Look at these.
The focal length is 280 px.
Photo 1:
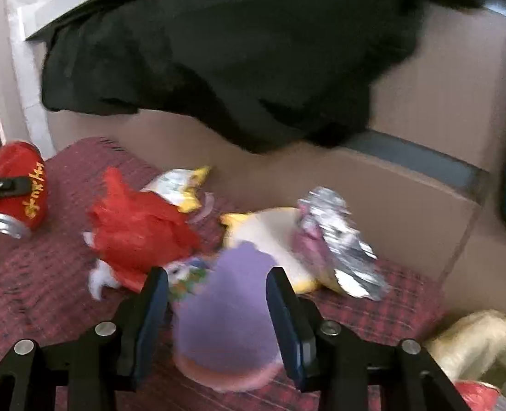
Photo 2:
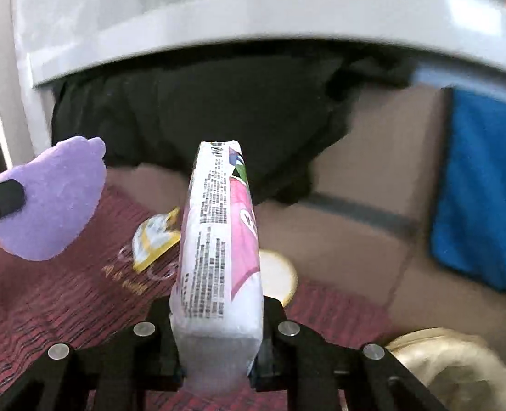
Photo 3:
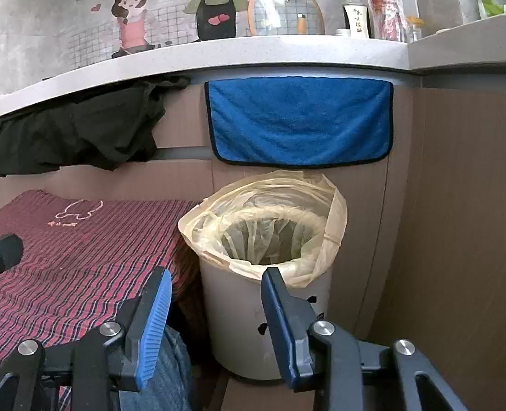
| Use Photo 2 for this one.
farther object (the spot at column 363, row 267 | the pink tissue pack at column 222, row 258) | spot at column 363, row 267 |
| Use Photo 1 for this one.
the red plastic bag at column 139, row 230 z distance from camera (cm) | 18.6 |
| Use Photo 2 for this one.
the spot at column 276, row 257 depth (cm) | 36.4 |
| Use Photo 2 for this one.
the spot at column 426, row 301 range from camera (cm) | 27.0 |
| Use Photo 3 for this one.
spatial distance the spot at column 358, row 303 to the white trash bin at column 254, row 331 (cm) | 37.7 |
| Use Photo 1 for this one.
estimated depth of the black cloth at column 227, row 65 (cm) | 21.1 |
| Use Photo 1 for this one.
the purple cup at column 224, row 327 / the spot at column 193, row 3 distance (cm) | 27.2 |
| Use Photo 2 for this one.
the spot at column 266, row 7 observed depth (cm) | 21.2 |
